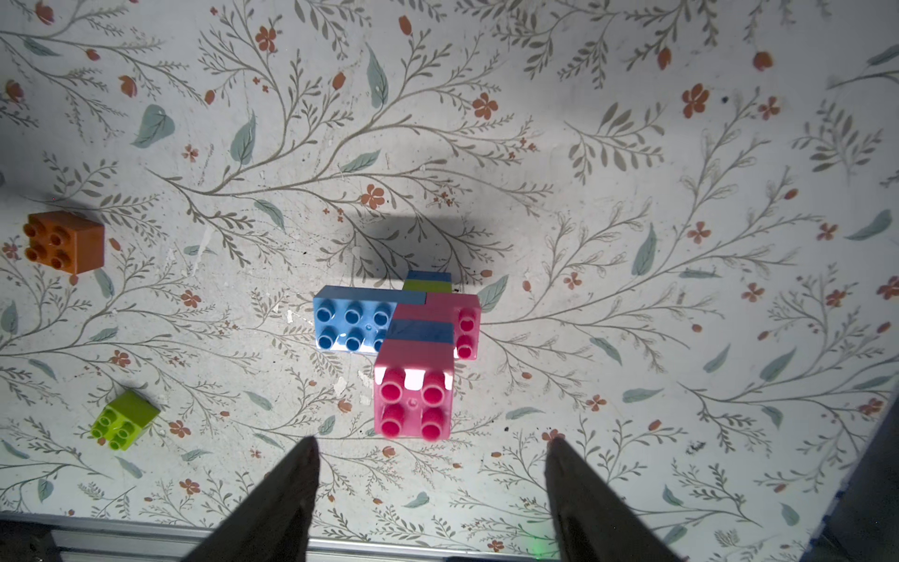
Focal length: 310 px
[INFO] lateral correction for the loose orange brick at (65, 242) (inches; count right as positive): -9.9
[INFO] the lime-green brick at (123, 421) from gripper fingertips (inches): 12.1
[INFO] forward distance from fingertips along the approach axis to the loose orange brick at (65, 242) (inches): 5.3
